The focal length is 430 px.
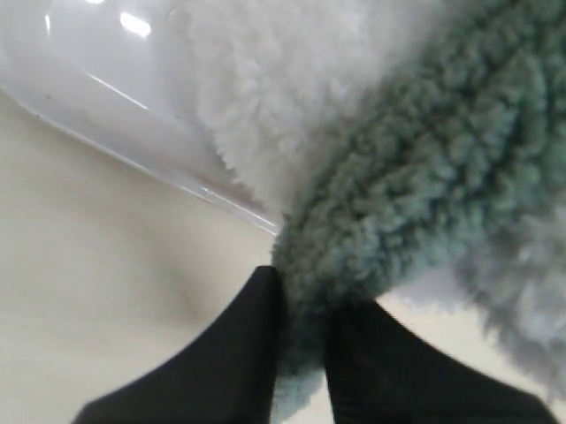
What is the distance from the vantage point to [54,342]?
0.594 feet

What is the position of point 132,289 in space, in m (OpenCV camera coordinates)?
(-0.064, 0.041, 0.188)

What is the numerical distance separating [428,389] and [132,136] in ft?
0.458

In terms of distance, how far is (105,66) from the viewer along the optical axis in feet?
0.505

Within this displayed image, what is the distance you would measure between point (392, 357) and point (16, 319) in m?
0.159

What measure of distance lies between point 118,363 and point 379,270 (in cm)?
15.1

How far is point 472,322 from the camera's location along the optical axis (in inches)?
11.69

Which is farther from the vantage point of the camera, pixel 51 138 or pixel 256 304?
pixel 51 138

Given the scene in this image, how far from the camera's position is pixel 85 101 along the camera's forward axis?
15.4 cm

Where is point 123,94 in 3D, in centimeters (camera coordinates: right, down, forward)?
(-5.8, -3.6, 15.9)

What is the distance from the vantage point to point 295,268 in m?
0.105

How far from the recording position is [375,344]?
7.4cm

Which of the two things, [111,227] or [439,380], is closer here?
[439,380]

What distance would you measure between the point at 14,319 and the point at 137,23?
0.122 meters

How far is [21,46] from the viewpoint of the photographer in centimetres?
14.1

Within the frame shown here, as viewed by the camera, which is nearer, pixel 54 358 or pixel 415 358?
pixel 415 358

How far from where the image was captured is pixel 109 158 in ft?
0.540

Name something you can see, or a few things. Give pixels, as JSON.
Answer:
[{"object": "white plush", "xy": [274, 87]}, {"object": "green scarf", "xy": [416, 200]}]
